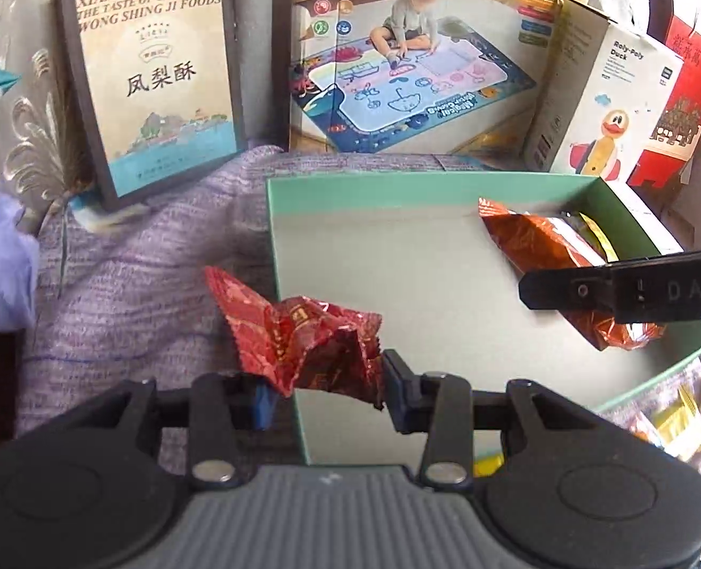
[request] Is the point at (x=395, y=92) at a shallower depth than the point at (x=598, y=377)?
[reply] Nope.
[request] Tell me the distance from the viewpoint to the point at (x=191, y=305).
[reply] 11.1 inches.
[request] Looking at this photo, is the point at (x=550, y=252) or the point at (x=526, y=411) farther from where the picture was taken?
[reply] The point at (x=550, y=252).
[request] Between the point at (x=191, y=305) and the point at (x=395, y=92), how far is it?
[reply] 11.8 inches.
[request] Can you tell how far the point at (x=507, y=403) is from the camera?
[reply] 3.7 inches.
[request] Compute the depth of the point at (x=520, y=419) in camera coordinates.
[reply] 3.1 inches.
